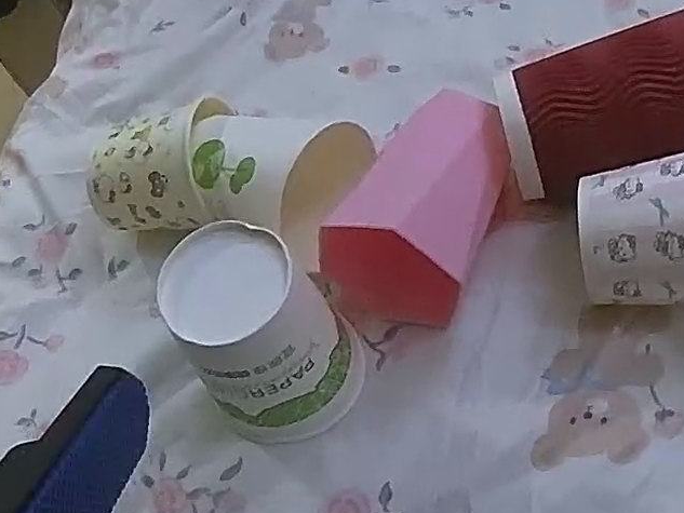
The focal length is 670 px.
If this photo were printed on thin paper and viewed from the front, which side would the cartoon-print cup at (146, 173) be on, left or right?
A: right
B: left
B
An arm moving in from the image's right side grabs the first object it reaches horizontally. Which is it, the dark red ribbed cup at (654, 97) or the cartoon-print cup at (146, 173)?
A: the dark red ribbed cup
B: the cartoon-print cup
A
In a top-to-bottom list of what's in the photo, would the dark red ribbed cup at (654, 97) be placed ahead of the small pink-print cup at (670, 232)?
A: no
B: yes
B
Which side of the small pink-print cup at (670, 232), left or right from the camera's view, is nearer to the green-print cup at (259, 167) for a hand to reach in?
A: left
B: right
A
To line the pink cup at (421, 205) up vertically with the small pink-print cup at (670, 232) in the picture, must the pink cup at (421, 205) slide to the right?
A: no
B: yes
B
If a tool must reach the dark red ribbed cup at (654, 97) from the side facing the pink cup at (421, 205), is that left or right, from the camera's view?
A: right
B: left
B
